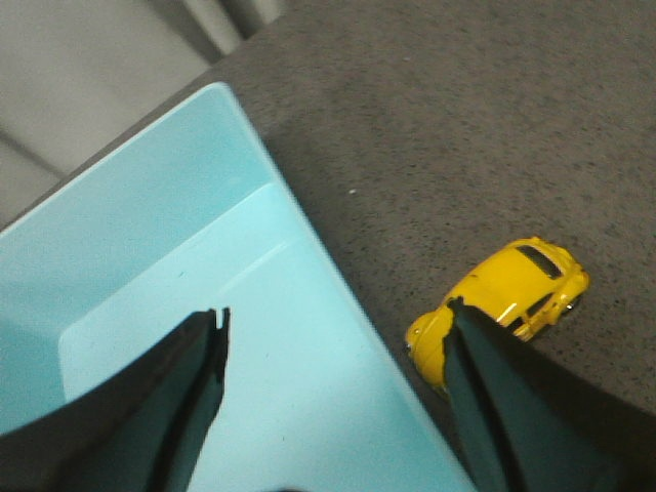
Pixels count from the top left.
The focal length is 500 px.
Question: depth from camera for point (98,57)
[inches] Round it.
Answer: 19in

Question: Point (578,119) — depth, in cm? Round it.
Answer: 34cm

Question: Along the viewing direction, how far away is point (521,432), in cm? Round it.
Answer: 8cm

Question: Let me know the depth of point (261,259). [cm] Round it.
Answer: 38cm

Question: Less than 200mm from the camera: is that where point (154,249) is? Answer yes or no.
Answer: No

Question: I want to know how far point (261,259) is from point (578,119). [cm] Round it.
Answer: 24cm

